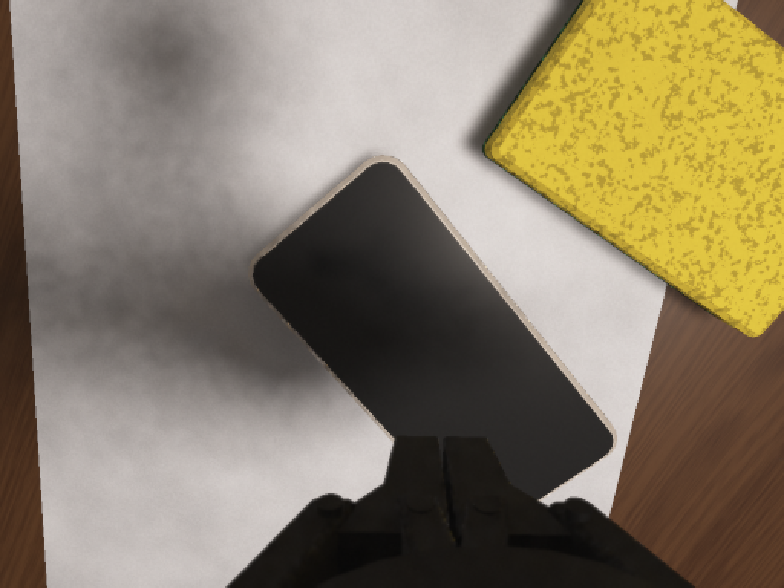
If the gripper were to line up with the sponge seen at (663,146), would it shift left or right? Easy: right.
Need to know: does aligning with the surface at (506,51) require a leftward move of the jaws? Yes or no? no
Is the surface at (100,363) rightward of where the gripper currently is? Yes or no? no
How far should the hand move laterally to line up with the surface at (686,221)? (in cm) Around 7.9 cm right.
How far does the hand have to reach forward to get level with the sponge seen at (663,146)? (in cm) 6.5 cm from the fingertips.
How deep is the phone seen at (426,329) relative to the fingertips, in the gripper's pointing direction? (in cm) About 8.1 cm.
